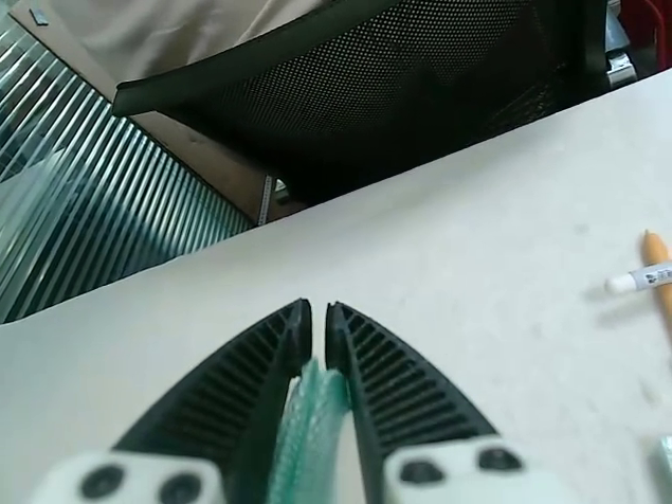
Estimate the distance from the camera to the spot at pixel (296, 251). Report lengths in inches. 15.6 in
How far is the spot at pixel (341, 293) from where the picture was taken? Report lengths in inches. 14.0 in
how far away is the spot at pixel (84, 489) from the camera in this shot
Report lengths in inches. 2.8 in
Is the spot at pixel (589, 473) farther from the camera than the spot at pixel (153, 373), or is it the other way around? The spot at pixel (153, 373)
